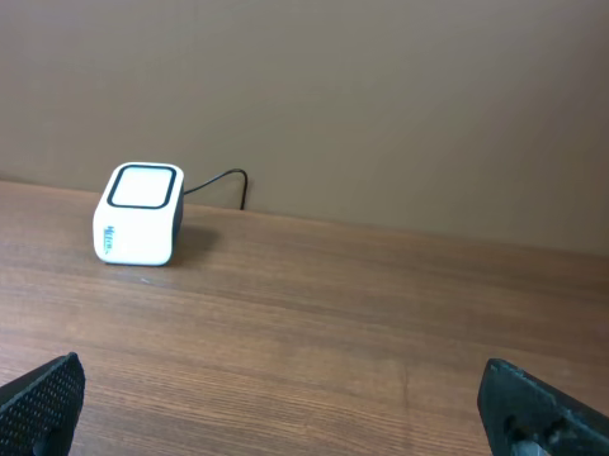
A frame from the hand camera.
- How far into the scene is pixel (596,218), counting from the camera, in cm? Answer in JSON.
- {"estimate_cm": 61}
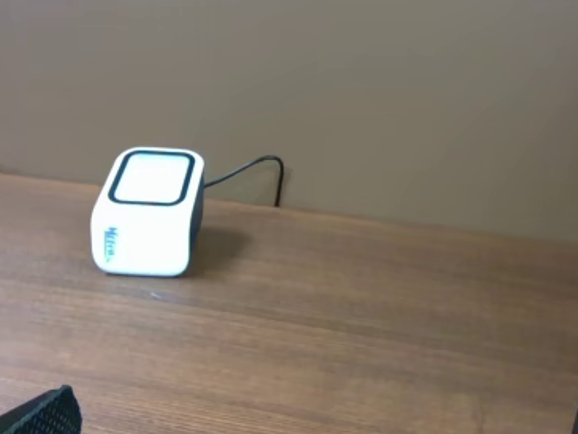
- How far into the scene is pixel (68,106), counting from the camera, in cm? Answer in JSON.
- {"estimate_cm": 66}
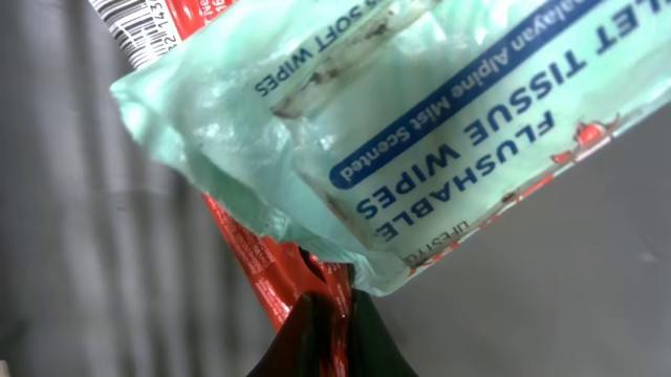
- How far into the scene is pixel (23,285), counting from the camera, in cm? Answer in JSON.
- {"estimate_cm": 13}
